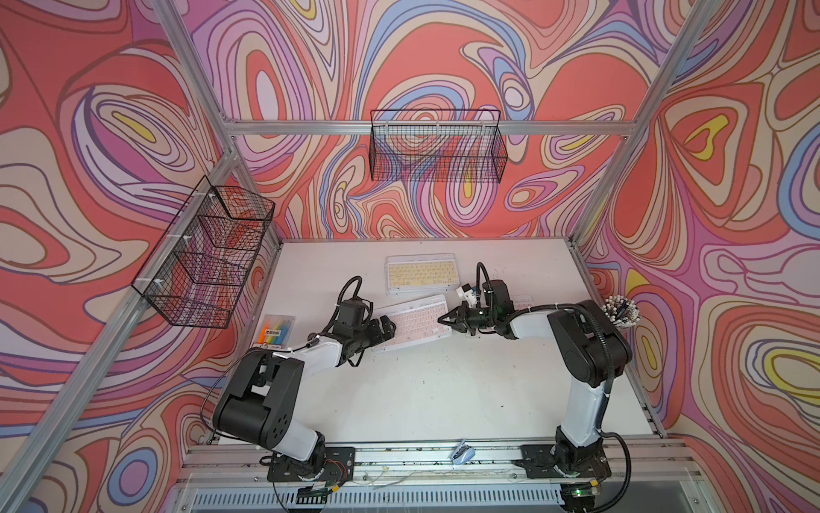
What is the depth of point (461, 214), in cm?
118.8
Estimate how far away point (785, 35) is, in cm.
55.4
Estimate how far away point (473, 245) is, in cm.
123.3
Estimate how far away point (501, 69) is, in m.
0.822
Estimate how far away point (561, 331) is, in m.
0.551
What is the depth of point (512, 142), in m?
0.976
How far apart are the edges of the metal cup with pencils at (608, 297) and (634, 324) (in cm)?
8.7
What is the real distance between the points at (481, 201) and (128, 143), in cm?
96.3
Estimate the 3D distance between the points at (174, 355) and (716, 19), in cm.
144.3
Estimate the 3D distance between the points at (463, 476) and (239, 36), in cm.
117.9
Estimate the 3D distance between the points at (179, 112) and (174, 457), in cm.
81.3
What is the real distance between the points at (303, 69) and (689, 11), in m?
0.923
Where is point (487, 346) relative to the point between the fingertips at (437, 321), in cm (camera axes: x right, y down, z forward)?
15.3, 7.6, 1.3
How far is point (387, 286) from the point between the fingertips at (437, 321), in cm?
22.9
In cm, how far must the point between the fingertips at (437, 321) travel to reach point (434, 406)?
23.3
